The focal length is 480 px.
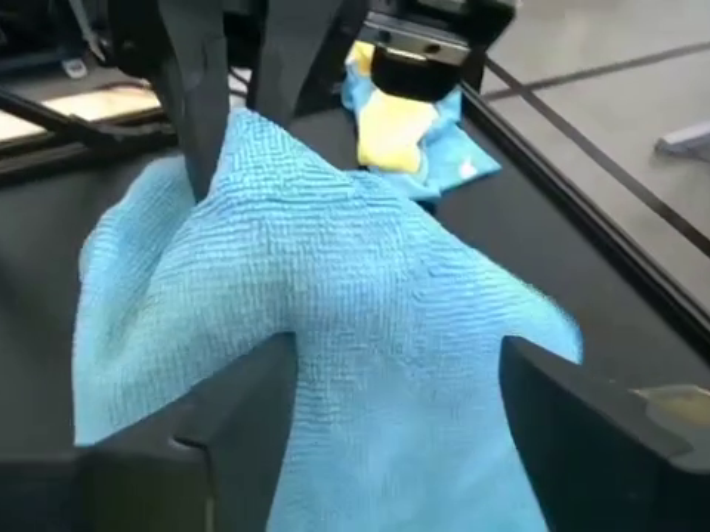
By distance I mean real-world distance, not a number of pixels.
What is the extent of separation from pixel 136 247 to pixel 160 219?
1.0 centimetres

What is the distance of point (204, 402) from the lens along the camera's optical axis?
0.230 ft

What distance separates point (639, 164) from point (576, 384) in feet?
7.498

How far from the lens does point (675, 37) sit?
270.9cm

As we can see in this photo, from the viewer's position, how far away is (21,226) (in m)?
0.565

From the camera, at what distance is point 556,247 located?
542 millimetres

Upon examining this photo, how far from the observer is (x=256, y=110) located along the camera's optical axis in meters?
0.131

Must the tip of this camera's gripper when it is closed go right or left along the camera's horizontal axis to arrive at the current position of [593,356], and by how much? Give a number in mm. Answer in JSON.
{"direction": "right", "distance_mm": 215}

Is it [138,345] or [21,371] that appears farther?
[21,371]

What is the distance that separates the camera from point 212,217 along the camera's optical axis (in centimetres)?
11.2

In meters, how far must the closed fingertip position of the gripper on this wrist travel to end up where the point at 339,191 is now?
0.040

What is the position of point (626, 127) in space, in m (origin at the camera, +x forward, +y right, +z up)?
(2.171, 1.236, 0.630)

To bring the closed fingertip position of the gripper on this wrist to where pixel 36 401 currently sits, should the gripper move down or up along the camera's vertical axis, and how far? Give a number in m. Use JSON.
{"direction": "down", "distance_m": 0.102}

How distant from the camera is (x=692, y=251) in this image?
5.481 ft

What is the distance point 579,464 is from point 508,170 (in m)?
0.598

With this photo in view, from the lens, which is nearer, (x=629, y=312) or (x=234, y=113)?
(x=234, y=113)

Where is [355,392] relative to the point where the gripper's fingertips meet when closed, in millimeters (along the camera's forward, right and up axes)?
(11, -10, -13)

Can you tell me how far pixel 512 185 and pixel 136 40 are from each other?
0.532 meters

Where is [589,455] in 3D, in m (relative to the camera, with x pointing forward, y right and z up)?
(0.072, 0.035, -0.029)

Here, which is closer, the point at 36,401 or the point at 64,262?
the point at 36,401

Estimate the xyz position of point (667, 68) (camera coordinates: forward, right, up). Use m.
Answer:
(2.516, 1.654, 1.044)

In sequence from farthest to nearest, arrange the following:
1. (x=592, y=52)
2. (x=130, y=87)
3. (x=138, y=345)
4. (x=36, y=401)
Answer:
1. (x=592, y=52)
2. (x=130, y=87)
3. (x=36, y=401)
4. (x=138, y=345)

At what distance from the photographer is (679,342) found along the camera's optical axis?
459 mm

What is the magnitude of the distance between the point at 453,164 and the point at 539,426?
56.7 cm

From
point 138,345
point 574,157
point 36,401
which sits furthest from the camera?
point 574,157

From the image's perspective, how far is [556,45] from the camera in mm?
2652

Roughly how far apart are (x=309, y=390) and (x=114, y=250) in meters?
0.066
